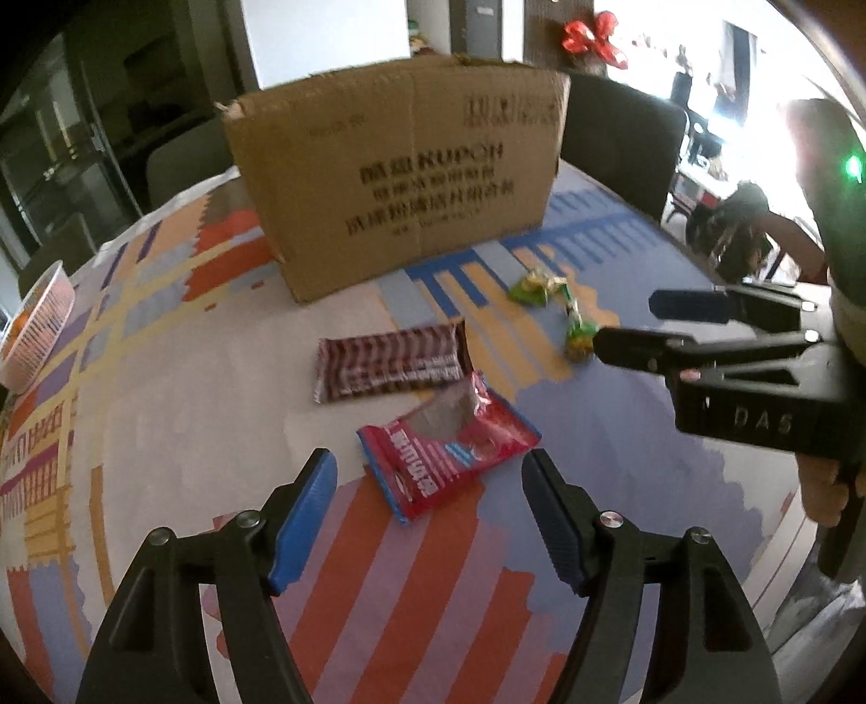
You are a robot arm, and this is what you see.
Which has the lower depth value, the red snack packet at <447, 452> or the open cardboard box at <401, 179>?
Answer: The red snack packet
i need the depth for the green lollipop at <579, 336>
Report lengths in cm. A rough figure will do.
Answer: Roughly 19 centimetres
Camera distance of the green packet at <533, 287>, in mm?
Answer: Roughly 220 millimetres
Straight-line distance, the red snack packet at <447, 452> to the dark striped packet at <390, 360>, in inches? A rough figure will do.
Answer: Roughly 3 inches
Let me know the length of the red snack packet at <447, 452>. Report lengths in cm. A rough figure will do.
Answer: Roughly 8 centimetres
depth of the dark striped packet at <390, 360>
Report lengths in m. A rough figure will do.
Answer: Roughly 0.20 metres
